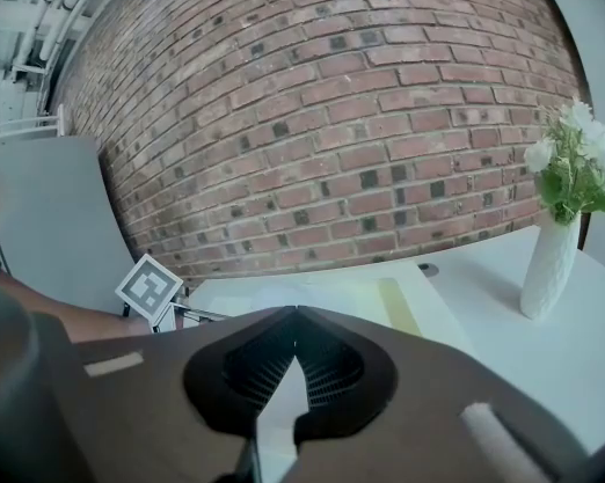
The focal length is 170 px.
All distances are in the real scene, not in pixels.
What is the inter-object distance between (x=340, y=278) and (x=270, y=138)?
0.38 metres

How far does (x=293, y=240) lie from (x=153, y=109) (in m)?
0.66

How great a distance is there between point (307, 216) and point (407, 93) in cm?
40.2

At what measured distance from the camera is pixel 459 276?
0.33m

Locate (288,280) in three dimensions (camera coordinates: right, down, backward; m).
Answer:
(-0.043, 0.118, -0.519)

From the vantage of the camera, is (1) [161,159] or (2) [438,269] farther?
(1) [161,159]

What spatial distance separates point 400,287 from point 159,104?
84.2 centimetres

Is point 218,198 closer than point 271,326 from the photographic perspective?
No

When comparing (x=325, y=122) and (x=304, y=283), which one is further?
(x=304, y=283)

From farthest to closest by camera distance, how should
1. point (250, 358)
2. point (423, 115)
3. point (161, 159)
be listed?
1. point (161, 159)
2. point (423, 115)
3. point (250, 358)

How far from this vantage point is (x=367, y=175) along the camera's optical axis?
396 millimetres

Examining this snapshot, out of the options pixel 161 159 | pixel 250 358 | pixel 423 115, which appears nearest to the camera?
pixel 250 358

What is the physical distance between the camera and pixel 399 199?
40.8cm

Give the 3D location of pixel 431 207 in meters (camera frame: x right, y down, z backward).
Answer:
(0.345, -0.084, -0.401)

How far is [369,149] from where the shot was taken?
1.213 feet

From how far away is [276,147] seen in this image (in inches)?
15.74

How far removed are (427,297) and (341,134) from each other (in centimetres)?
38.1

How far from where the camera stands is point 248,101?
35.5cm

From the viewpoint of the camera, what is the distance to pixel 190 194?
0.49 meters

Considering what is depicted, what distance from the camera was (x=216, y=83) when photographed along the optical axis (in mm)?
340

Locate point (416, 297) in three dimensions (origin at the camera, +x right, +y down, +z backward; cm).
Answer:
(18.9, 9.5, -25.9)

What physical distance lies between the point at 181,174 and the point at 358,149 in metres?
0.54

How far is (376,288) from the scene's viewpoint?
0.37 metres
